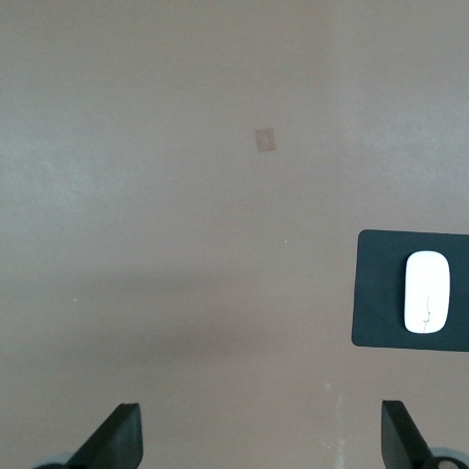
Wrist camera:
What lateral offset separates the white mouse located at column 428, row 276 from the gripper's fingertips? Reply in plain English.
Laterally, the white mouse located at column 428, row 276 lies away from the gripper tips by 7.6 inches right.
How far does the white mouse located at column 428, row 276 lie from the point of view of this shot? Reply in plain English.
Measured from the camera, the white mouse located at column 428, row 276 is 21.0 inches away.
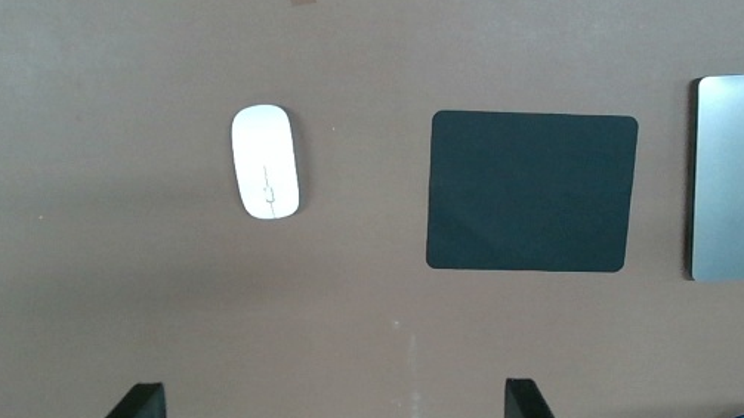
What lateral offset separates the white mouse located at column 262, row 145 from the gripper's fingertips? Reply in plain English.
Laterally, the white mouse located at column 262, row 145 lies away from the gripper tips by 3.9 inches left.
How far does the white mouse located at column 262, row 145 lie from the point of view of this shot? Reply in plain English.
Measured from the camera, the white mouse located at column 262, row 145 is 21.9 inches away.
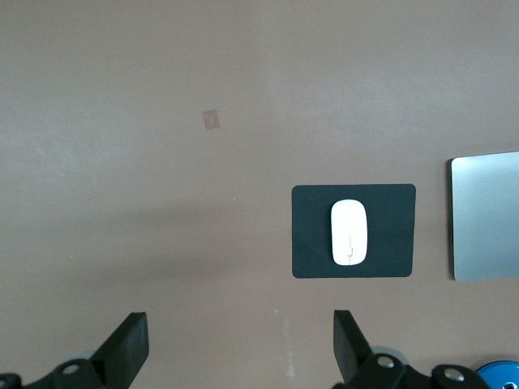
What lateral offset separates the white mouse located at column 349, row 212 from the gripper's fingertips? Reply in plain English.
Laterally, the white mouse located at column 349, row 212 lies away from the gripper tips by 6.0 inches right.
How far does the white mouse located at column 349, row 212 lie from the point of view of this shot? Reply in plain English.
Measured from the camera, the white mouse located at column 349, row 212 is 20.2 inches away.
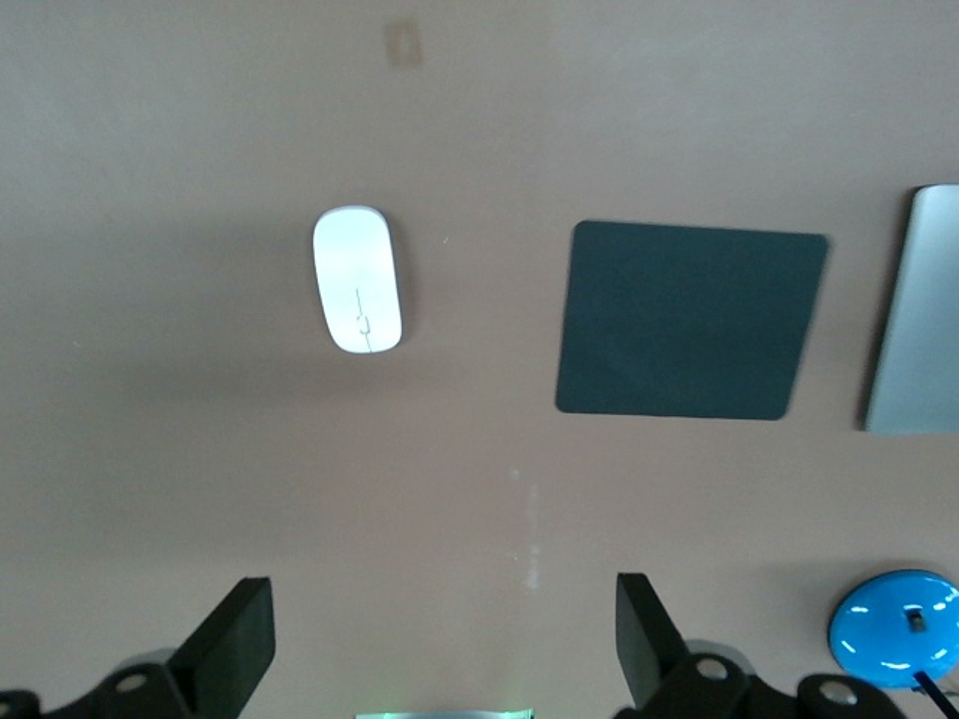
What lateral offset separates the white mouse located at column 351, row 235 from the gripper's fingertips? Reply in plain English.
Laterally, the white mouse located at column 351, row 235 lies away from the gripper tips by 3.5 inches left.
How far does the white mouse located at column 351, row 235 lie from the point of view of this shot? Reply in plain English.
Measured from the camera, the white mouse located at column 351, row 235 is 17.0 inches away.
